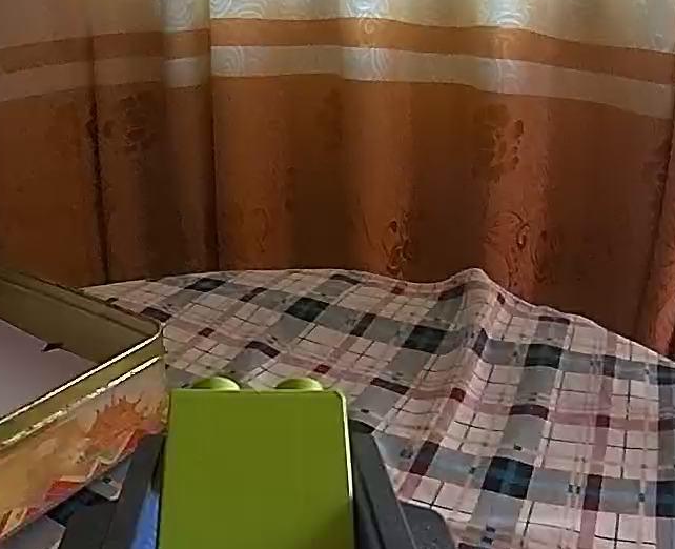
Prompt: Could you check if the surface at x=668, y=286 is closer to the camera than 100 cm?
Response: Yes

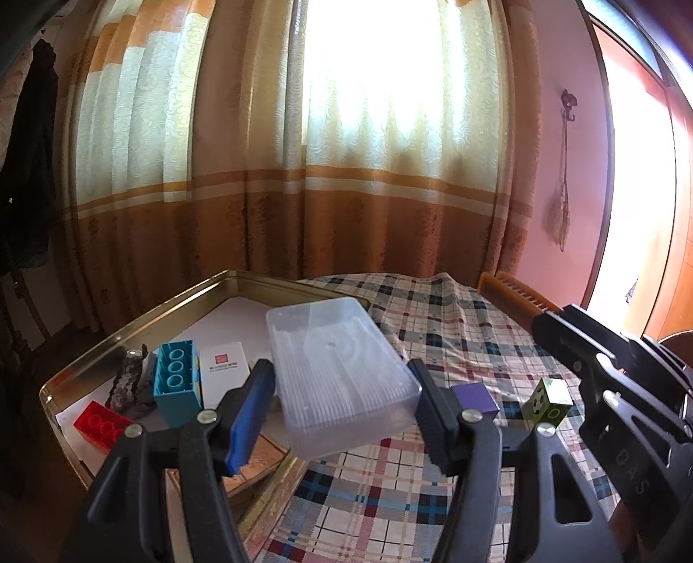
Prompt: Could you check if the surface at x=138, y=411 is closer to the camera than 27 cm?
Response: Yes

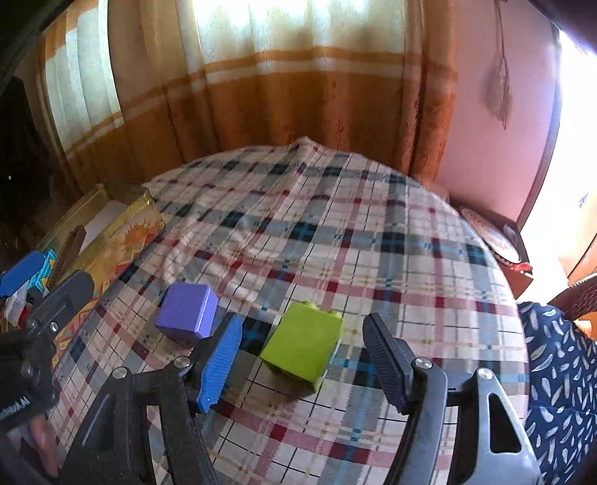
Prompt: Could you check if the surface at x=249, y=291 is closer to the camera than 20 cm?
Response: Yes

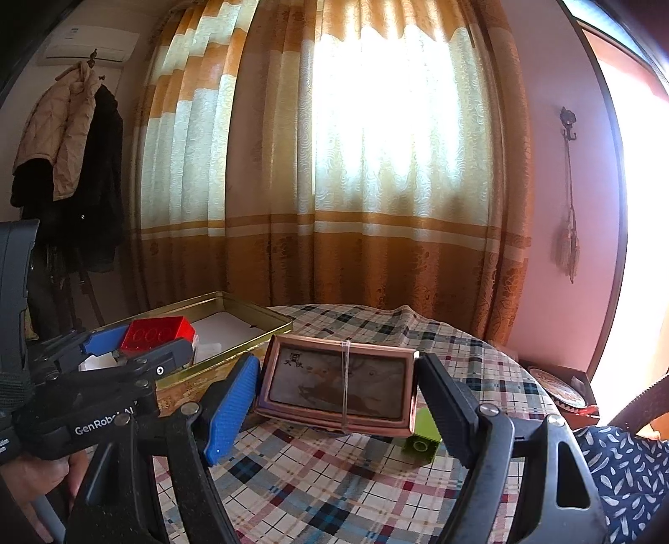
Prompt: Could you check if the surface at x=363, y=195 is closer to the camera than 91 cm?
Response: Yes

